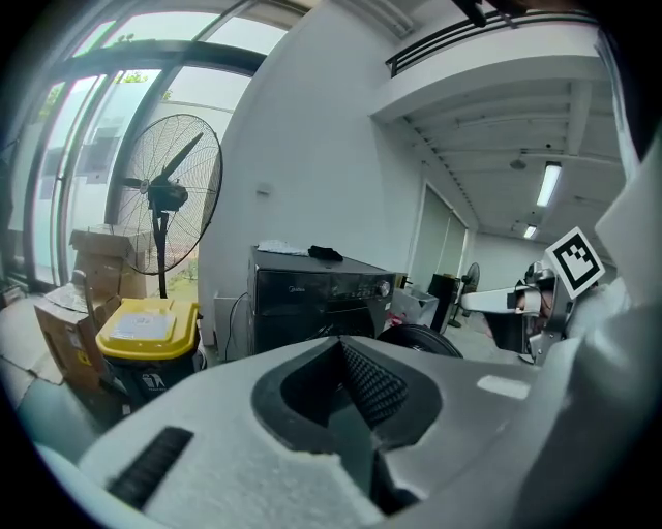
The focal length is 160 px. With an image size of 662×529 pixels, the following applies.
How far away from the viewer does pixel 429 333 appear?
46.3cm

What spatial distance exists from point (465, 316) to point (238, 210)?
512.7cm

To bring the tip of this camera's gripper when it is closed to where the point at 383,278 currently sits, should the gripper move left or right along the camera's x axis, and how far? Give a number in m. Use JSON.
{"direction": "right", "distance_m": 0.198}

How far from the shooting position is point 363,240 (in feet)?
5.084

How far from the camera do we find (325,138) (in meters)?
1.117

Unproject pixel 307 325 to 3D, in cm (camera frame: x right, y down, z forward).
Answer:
(-8.4, 20.4, 47.1)

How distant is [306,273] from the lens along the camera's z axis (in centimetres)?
43.7

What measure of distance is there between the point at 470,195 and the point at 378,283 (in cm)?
386.0

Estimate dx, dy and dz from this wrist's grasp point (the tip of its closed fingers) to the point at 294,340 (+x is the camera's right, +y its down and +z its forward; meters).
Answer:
(-0.135, 0.198, 0.349)

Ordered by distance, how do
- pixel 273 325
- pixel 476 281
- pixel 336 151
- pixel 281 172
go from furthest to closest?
pixel 476 281 → pixel 336 151 → pixel 281 172 → pixel 273 325

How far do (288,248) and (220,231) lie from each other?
1.820 feet

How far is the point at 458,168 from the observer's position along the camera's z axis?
200.6 cm

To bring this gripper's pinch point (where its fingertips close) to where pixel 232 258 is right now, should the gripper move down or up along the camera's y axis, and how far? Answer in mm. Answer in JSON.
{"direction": "up", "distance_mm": 75}

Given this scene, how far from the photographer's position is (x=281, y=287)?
1.325 ft

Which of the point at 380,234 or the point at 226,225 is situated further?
the point at 380,234

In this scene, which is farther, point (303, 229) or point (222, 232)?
point (303, 229)

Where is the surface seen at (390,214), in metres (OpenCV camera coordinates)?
(0.648, -0.551, 1.704)

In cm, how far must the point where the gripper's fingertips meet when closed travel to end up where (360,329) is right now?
56.6

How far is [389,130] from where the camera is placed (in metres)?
1.446

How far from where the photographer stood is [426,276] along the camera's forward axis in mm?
2860

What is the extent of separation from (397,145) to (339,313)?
204.6 centimetres

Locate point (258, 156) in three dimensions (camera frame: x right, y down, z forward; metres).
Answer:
(-0.534, -0.741, 0.908)

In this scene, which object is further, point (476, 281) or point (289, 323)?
point (476, 281)

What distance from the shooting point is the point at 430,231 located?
2580 mm

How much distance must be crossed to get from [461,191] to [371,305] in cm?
372.4

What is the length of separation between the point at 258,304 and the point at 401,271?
80.18 inches

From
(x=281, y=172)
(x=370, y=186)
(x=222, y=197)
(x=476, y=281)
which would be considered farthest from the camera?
(x=476, y=281)
